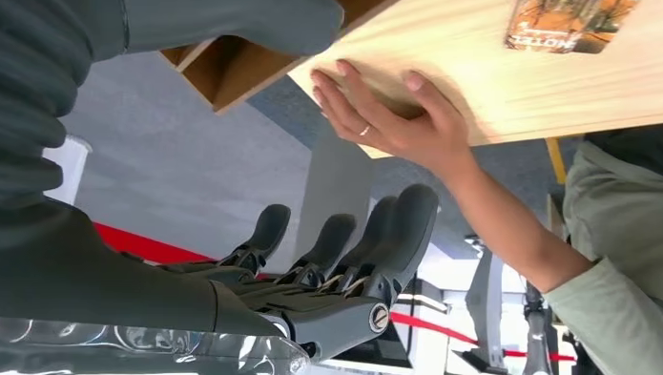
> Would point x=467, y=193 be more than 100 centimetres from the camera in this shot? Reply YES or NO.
NO
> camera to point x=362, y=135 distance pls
approx. 44.6 centimetres
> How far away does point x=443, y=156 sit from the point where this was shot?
approx. 45.5 centimetres
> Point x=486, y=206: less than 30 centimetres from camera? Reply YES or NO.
NO
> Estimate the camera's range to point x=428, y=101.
approx. 42.4 centimetres
